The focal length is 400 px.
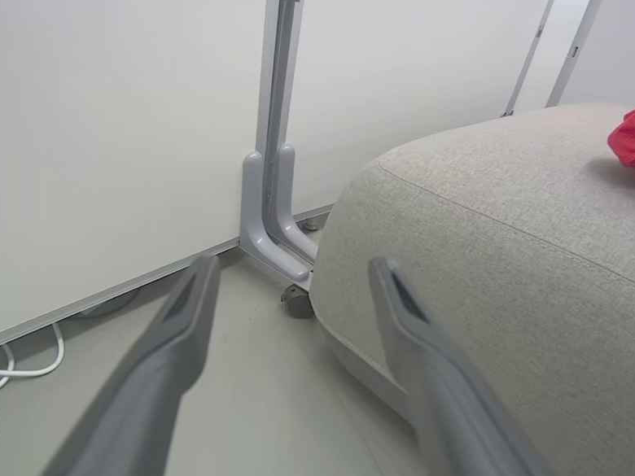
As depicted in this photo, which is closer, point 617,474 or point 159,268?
point 617,474

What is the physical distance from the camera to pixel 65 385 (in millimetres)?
520

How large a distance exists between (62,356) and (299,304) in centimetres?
36.7

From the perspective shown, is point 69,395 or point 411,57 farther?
point 411,57

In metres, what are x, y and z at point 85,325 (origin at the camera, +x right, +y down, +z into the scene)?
(-0.365, 0.138, 0.611)

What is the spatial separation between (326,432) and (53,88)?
0.52 meters

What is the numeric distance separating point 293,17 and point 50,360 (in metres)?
0.61

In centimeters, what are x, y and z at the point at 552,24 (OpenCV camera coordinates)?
(73.0, -66.5, 122.8)

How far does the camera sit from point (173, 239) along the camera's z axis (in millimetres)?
627

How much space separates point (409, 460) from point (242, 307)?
35.5cm

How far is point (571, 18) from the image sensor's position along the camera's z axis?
118.8 centimetres

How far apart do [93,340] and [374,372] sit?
424 millimetres

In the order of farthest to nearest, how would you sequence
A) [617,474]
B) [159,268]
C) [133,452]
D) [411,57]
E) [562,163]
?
[411,57], [159,268], [562,163], [617,474], [133,452]

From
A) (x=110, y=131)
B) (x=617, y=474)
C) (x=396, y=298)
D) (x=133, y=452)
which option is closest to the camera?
(x=133, y=452)

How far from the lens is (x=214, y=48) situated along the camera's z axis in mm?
526

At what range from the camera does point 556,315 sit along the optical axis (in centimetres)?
31.7

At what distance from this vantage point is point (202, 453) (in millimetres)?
476

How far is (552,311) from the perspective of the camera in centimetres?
31.9

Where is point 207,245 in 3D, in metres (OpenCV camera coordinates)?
(-0.191, 0.012, 0.688)

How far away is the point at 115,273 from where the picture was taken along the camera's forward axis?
1.877ft

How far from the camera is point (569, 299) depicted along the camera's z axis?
12.30 inches

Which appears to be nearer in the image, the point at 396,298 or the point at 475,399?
the point at 475,399
